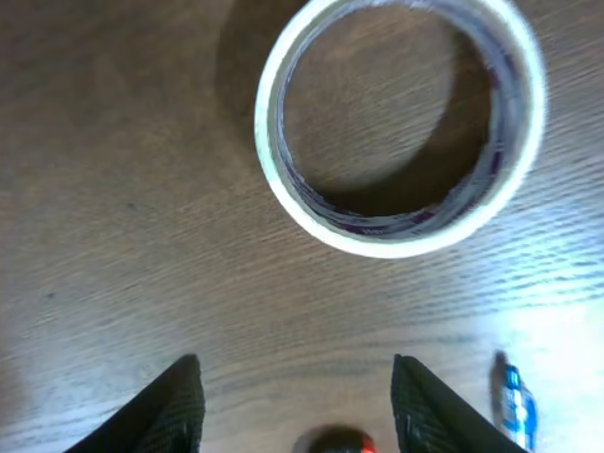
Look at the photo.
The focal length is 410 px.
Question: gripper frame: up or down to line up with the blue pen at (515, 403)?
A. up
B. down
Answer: B

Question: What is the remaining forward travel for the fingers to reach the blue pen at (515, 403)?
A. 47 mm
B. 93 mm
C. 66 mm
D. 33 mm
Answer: C

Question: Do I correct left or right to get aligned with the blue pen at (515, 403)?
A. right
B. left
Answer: A

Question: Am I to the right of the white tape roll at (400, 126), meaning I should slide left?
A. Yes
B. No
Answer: B

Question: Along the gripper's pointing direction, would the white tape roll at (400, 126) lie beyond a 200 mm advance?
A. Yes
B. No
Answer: B

